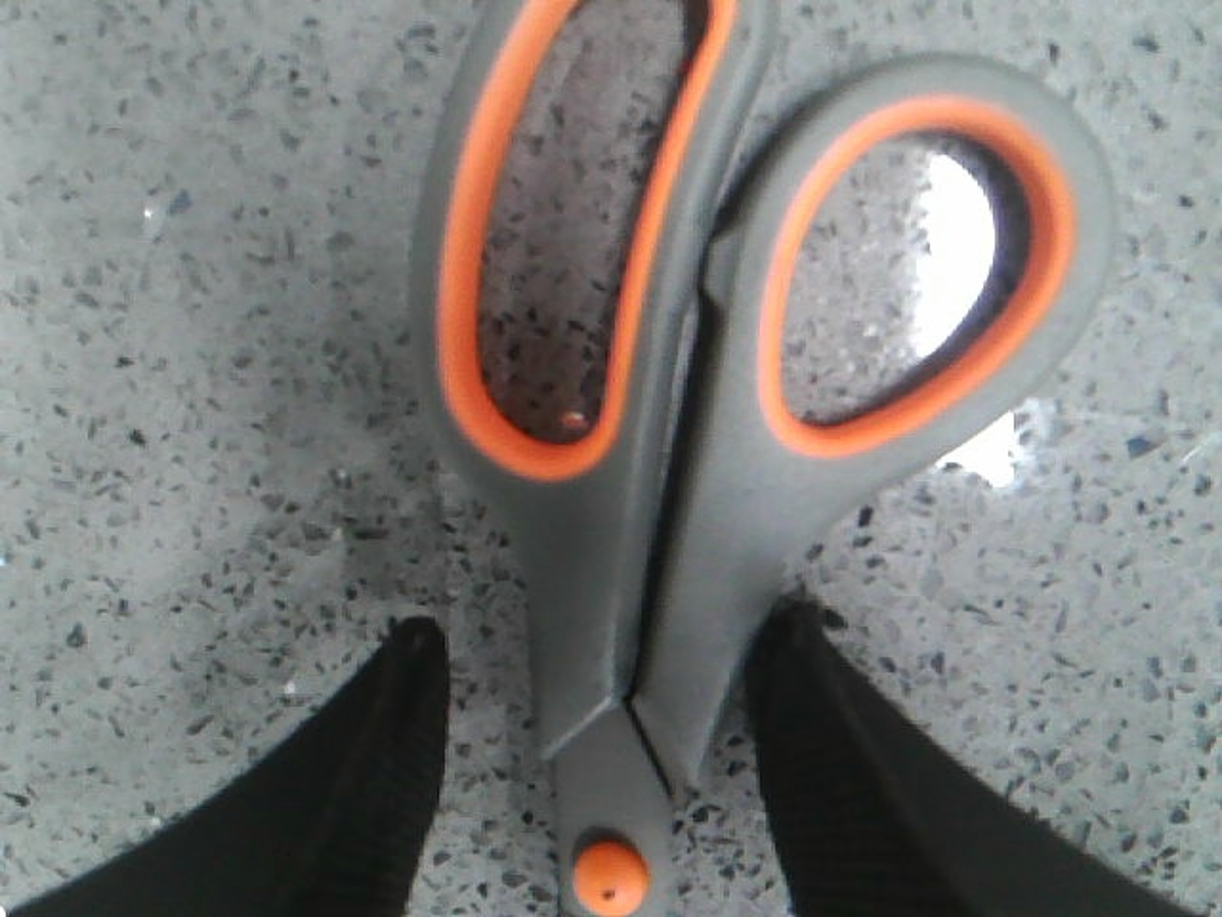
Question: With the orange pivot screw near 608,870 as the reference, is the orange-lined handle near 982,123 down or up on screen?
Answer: up

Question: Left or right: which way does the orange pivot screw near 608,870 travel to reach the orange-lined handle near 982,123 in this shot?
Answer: right

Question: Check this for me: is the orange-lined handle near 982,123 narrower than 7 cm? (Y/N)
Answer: Y

